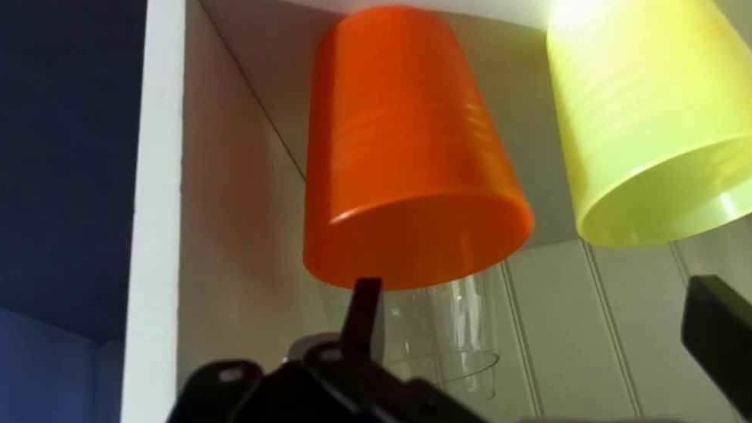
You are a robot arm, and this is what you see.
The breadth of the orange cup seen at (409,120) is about 6.4 centimeters.
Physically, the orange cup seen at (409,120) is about 10.2 centimeters in length.
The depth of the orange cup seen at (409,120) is 16.7 centimeters.
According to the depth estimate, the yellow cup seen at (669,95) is 16.8 centimeters from the camera.
